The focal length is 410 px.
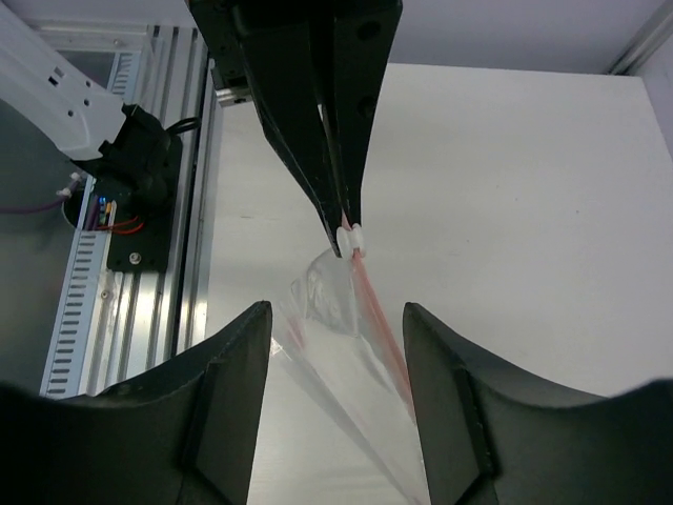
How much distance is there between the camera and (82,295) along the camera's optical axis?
491 millimetres

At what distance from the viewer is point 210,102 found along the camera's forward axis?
0.61 metres

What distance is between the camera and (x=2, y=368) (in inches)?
17.96

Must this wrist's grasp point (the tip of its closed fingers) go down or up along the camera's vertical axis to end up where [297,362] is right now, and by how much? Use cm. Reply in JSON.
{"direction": "down", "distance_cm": 10.5}

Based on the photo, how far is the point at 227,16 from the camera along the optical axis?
0.12m

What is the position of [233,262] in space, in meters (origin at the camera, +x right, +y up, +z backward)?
(-0.135, -0.007, -0.523)

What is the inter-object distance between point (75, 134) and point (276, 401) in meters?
0.34

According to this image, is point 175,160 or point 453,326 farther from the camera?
point 175,160

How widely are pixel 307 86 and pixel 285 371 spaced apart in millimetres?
394

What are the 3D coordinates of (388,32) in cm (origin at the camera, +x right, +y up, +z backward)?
(1.5, 7.1, -12.8)

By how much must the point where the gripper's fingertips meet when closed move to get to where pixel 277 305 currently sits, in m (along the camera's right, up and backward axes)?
(-0.077, -0.040, -0.358)

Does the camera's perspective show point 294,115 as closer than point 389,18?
No

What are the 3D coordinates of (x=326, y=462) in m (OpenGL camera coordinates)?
(-0.016, -0.226, -0.450)

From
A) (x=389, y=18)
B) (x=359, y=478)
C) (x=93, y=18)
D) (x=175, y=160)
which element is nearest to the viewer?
(x=389, y=18)

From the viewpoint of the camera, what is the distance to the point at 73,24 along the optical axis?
630mm

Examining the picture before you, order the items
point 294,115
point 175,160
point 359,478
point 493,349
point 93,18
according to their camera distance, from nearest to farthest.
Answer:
point 294,115 → point 359,478 → point 493,349 → point 175,160 → point 93,18

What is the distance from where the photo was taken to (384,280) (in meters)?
0.53

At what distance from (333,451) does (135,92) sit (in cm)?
56.6

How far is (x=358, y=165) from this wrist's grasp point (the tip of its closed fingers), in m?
0.06

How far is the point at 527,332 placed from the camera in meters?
0.52

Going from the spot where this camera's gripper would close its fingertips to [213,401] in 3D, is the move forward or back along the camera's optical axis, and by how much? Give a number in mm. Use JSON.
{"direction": "back", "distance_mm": 67}

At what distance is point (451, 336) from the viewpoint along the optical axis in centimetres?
10.7

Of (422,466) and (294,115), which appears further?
(422,466)

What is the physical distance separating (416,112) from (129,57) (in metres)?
0.45

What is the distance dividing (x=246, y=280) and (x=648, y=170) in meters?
0.63

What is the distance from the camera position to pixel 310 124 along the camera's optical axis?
155 mm

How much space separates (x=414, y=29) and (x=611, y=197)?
40.5cm
